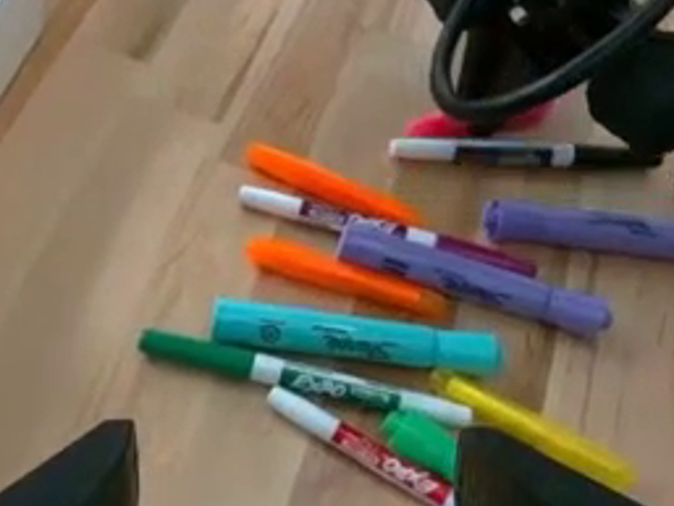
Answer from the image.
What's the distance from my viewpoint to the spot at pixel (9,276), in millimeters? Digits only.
349
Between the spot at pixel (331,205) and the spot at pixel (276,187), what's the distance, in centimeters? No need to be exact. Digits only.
3
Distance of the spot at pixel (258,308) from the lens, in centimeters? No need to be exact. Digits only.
35
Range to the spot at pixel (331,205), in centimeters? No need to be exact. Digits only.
40
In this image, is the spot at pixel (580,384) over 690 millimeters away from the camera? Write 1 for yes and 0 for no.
0
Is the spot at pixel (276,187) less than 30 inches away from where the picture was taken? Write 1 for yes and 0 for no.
1
